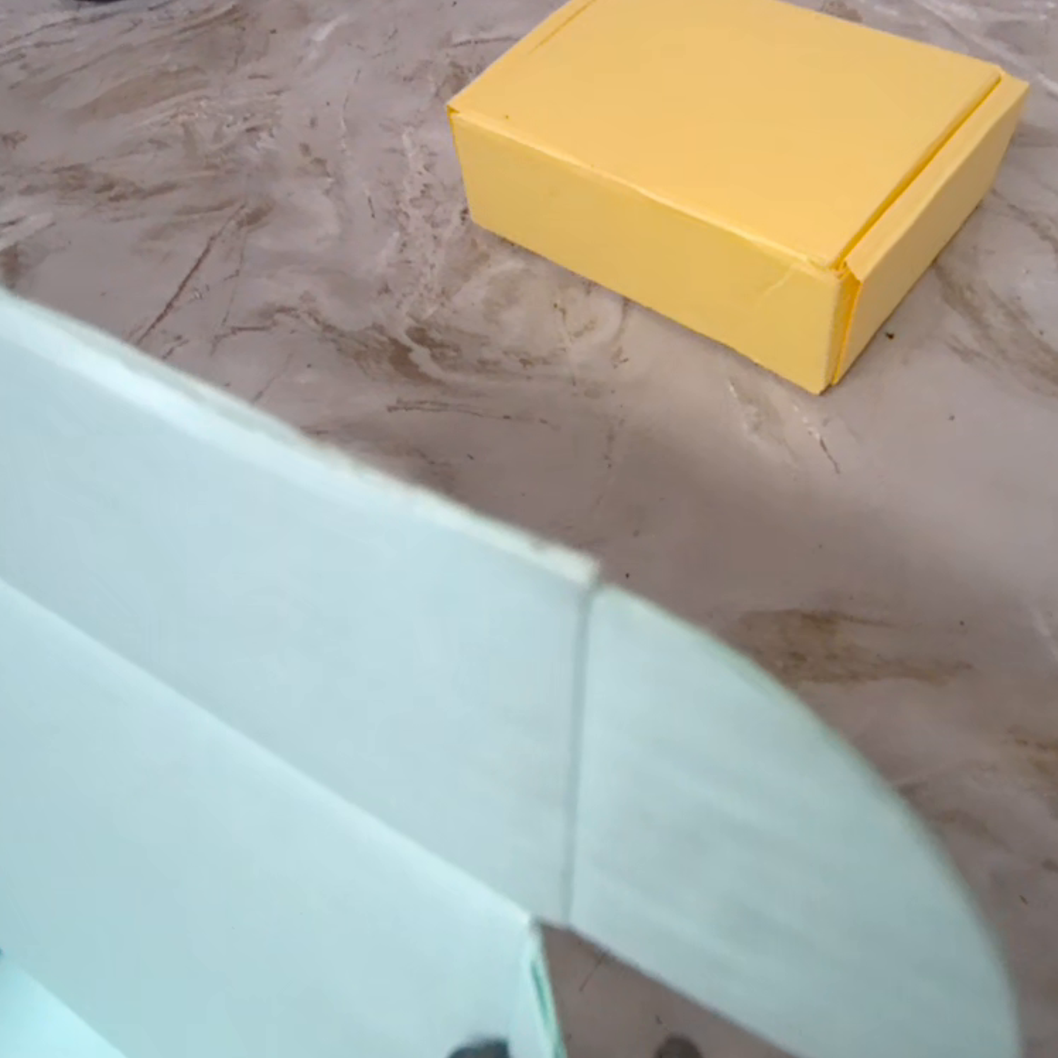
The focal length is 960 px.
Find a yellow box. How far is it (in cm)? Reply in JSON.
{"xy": [740, 156], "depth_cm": 28.5}
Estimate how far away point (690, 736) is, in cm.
6.8
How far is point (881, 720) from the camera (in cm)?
23.0
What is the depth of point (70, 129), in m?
0.43
